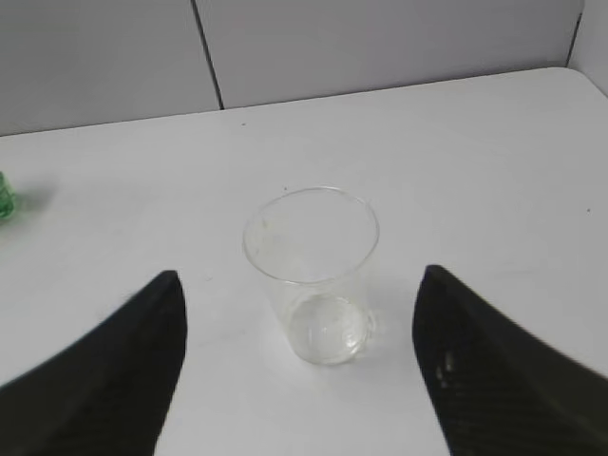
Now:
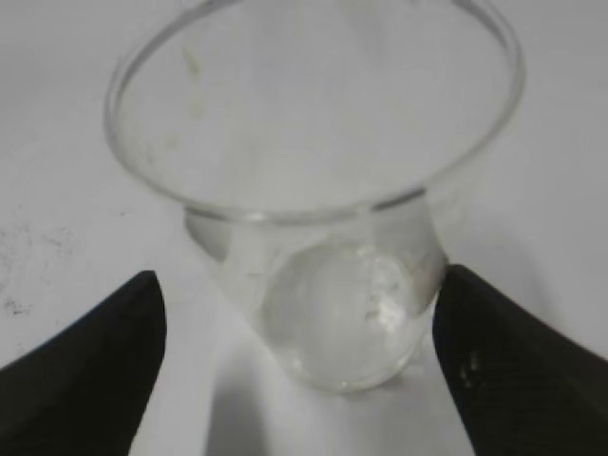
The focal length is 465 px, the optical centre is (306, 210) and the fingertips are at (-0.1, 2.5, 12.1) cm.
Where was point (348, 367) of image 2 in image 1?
[329, 352]
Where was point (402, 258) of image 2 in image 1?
[353, 301]
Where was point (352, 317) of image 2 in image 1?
[332, 329]
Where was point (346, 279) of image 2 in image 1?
[327, 313]
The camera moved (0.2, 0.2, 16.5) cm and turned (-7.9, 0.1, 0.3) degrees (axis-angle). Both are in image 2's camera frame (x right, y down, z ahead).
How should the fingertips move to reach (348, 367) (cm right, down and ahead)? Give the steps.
Same point in image 1: (329, 352)
Lens distortion: small
Without the rotation = (329, 352) rotated by (7.9, -0.1, -0.3) degrees = (328, 284)
Disparity in y = 284 - 367 = -83 px
Pixels from centre = 284 - 210 = 74 px
Depth = (focal length * move down - pixels from centre * move ahead) / disparity = (465 * 0.2 - 74 * 16.5) / (-83) = (93 - 1221) / (-83) = -1128 / (-83) = 13.6 cm
Right of the camera = (x - centre x) * depth / focal length = (348 - 306) * 13.6 / 465 = 1.2 cm
Down from the camera = (y - centre y) * depth / focal length = (367 - 210) * 13.6 / 465 = 4.6 cm
From the fingertips = (right, down, depth) - fingertips = (1.2, 4.6, 13.6) - (-0.1, 2.5, 12.1) = (1.3, 2.1, 1.5) cm
Between the fingers? no
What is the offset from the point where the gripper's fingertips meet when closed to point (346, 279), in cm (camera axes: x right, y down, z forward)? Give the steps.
Same point in image 1: (327, 313)
Lens distortion: small
Without the rotation = (327, 313) rotated by (7.9, -0.1, -0.3) degrees = (326, 247)
Disparity in y = 247 - 279 = -32 px
Pixels from centre = 247 - 210 = 37 px
Depth = (focal length * move down - pixels from centre * move ahead) / disparity = (465 * 0.2 - 37 * 16.5) / (-32) = (93 - 610.5) / (-32) = -517.5 / (-32) = 16.2 cm
Right of the camera = (x - centre x) * depth / focal length = (346 - 306) * 16.2 / 465 = 1.4 cm
Down from the camera = (y - centre y) * depth / focal length = (279 - 210) * 16.2 / 465 = 2.4 cm
From the fingertips = (right, down, depth) - fingertips = (1.4, 2.4, 16.2) - (-0.1, 2.5, 12.1) = (1.5, -0.1, 4.1) cm
Between the fingers? no
